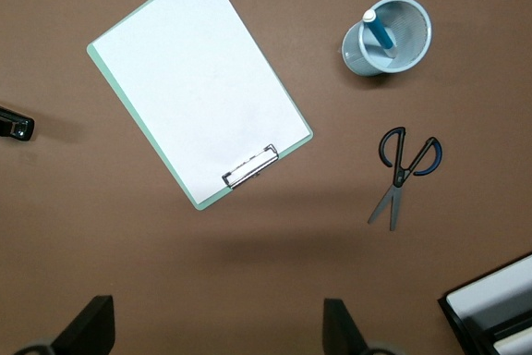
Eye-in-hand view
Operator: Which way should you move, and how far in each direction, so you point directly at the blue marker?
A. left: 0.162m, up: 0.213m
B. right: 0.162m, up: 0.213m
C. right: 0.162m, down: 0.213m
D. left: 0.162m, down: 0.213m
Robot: B.
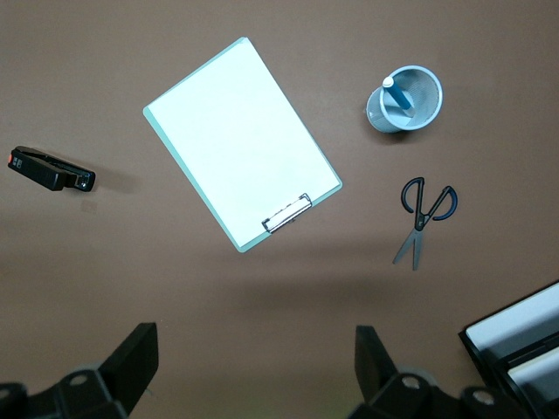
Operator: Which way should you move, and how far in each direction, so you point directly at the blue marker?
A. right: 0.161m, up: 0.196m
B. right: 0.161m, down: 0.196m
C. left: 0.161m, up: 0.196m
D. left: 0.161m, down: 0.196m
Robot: A.
